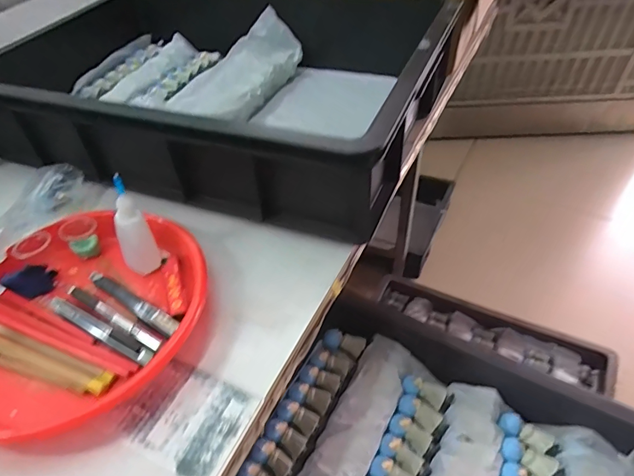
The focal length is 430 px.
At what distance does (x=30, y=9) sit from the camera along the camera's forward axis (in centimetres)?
104.8

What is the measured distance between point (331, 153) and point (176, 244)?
185 millimetres

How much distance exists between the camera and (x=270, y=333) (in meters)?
0.393

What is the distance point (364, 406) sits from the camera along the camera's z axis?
513mm

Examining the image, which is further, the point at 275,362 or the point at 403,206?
the point at 403,206

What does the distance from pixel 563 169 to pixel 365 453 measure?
1929 millimetres

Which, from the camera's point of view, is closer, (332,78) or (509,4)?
(332,78)

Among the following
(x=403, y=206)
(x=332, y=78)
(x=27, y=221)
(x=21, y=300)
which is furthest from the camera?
(x=403, y=206)

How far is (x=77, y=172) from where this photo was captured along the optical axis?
54.2cm

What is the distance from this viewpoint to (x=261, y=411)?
0.342 m

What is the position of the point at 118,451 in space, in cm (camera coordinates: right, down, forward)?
(-15.3, 16.4, 31.3)

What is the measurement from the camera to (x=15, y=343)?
37.0cm

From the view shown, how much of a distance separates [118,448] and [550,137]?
2084 mm

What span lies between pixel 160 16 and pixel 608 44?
5.384 ft

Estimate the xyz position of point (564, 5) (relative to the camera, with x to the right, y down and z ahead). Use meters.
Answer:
(0.851, -0.799, 1.628)

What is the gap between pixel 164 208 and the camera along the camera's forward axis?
0.510 metres

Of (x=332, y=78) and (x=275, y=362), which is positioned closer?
(x=275, y=362)

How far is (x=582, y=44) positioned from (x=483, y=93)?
35.3 centimetres

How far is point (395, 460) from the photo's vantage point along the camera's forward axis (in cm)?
48.4

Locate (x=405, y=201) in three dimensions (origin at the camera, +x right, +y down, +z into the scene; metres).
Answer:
(0.231, -0.092, 1.180)

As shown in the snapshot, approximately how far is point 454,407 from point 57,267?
18.88 inches

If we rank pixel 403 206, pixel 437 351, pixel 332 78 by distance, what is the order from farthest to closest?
1. pixel 403 206
2. pixel 332 78
3. pixel 437 351

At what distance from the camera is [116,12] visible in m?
0.741
